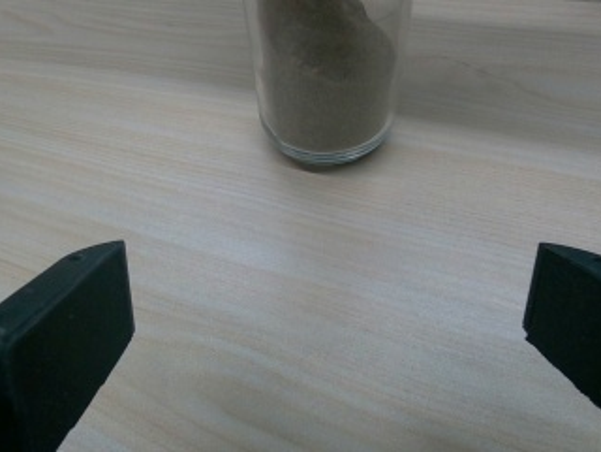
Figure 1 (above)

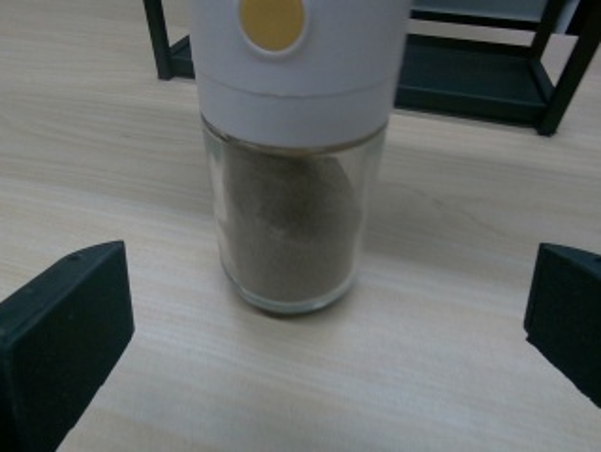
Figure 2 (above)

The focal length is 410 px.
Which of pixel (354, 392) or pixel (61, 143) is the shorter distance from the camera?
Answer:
Pixel (354, 392).
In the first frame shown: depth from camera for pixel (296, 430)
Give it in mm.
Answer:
Approximately 108 millimetres.
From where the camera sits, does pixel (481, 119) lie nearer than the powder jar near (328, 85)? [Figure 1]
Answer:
No.
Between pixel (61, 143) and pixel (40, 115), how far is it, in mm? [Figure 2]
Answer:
Approximately 41 millimetres.
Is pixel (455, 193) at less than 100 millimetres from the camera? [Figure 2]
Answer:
No.
